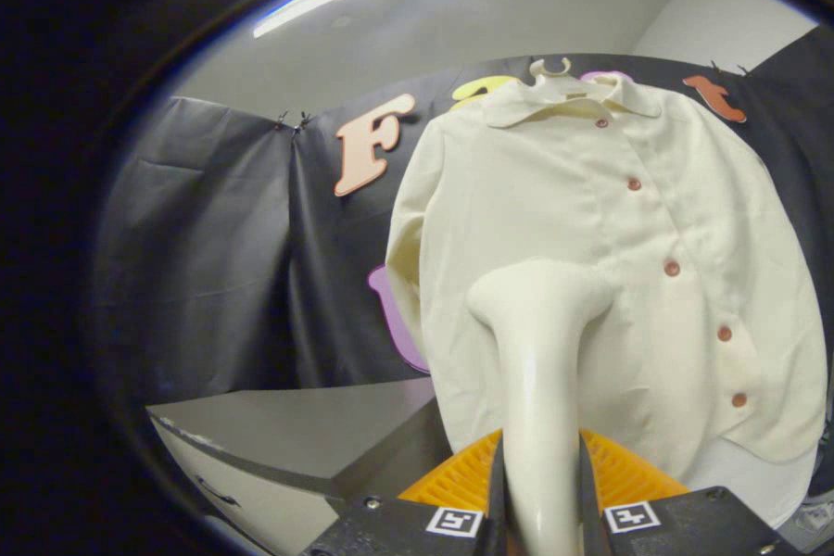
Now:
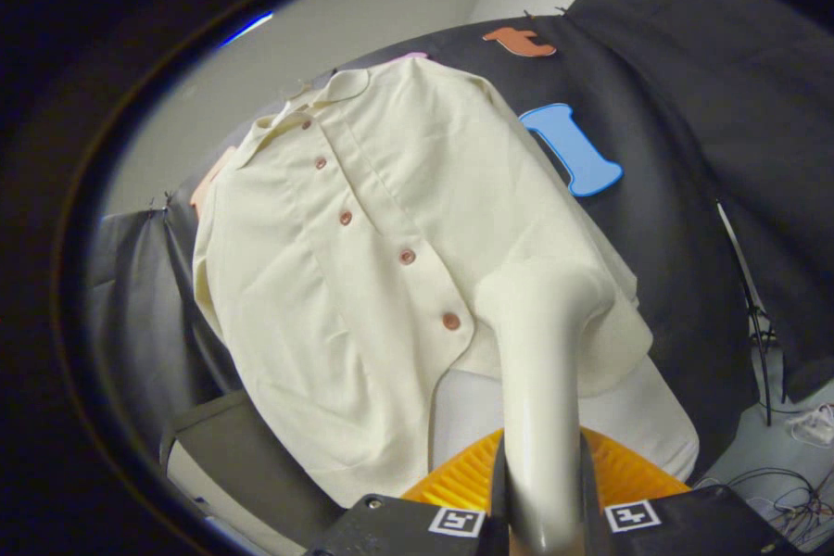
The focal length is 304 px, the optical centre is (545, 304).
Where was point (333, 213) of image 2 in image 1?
[654, 254]
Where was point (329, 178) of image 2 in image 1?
[650, 209]
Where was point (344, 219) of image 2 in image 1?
[668, 264]
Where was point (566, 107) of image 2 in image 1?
hidden
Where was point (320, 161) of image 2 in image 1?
[632, 181]
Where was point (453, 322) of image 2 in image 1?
[740, 397]
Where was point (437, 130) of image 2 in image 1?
[746, 207]
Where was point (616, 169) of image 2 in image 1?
hidden
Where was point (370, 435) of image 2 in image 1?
hidden
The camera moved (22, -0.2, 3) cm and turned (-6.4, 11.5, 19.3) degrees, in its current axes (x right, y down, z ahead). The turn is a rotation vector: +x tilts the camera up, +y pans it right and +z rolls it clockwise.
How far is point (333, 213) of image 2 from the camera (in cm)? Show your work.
Match in image 1: (654, 254)
Lens distortion: too large to triangulate
Depth ≈ 22.5 cm
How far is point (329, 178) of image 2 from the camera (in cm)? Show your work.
Match in image 1: (650, 209)
Lens distortion: too large to triangulate
Depth ≈ 22.6 cm
